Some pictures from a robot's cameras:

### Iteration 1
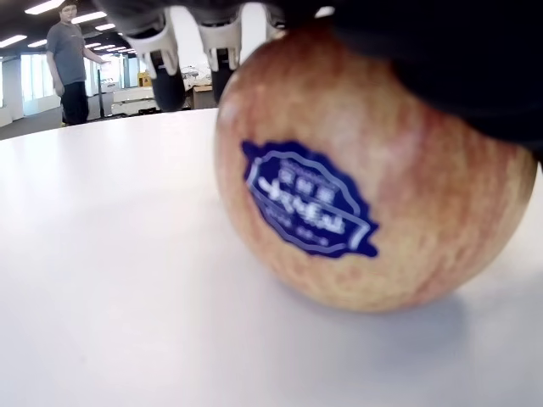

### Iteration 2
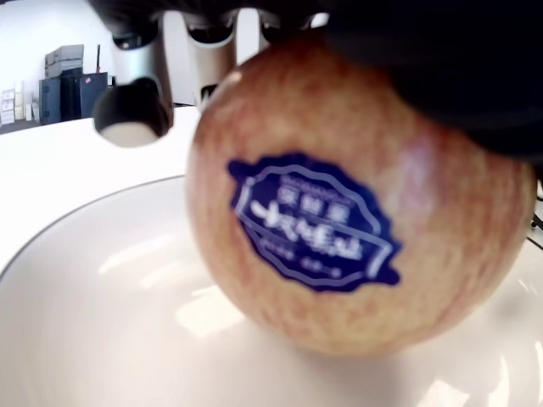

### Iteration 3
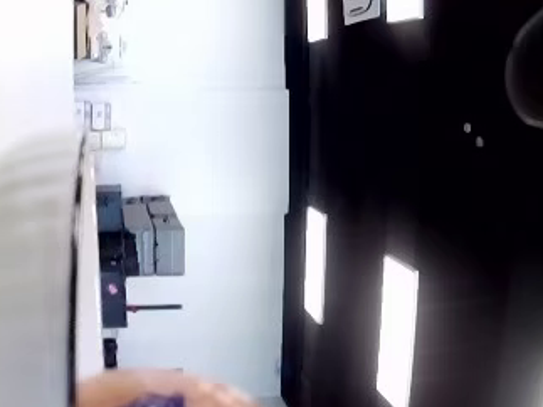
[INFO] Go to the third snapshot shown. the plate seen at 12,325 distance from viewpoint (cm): 10
